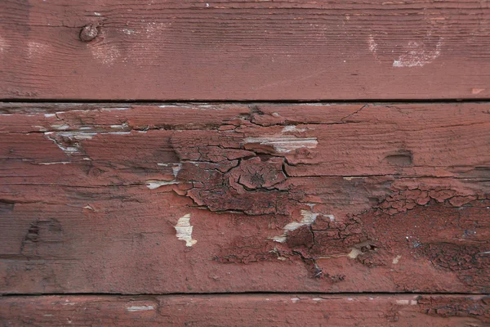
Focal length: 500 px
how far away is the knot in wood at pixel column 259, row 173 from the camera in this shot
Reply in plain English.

The distance from the camera to the knot in wood at pixel column 259, row 173 comes out to 376 millimeters.

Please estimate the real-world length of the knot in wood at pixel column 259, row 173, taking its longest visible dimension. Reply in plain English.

The maximum extent of the knot in wood at pixel column 259, row 173 is roughly 39 millimeters.

